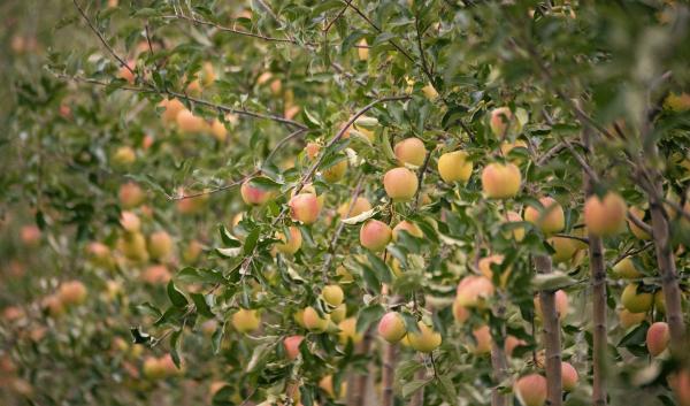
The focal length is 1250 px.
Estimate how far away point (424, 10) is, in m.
2.252
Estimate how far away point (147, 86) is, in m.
2.696
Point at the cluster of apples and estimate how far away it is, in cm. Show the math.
Pixel: (64, 298)
Edge pixels: (45, 308), (85, 286)
Size in the image = √((85 − 45)² + (308 − 286)²) = 46 px
Real size ≈ 14.2 cm
Depth = focal length × real size / size in the image = 1250 × 14.2 / 46 = 385.9 cm
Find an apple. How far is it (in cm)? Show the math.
Pixel: (605, 214)
Edge pixels: (587, 227), (625, 201)
Size in the image = √((625 − 587)² + (227 − 201)²) = 46 px
Real size ≈ 7.2 cm
Depth = focal length × real size / size in the image = 1250 × 7.2 / 46 = 195.7 cm
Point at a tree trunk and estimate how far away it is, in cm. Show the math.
Pixel: (668, 276)
Edge pixels: (654, 185), (681, 354)
Size in the image = √((681 − 654)² + (354 − 185)²) = 171 px
Real size ≈ 28.3 cm
Depth = focal length × real size / size in the image = 1250 × 28.3 / 171 = 206.9 cm
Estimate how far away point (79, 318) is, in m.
4.043
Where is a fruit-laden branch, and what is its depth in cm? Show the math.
Pixel: (186, 98)
Edge pixels: (53, 73), (306, 128)
Size in the image = √((306 − 53)² + (128 − 73)²) = 259 px
Real size ≈ 57.1 cm
Depth = focal length × real size / size in the image = 1250 × 57.1 / 259 = 275.6 cm
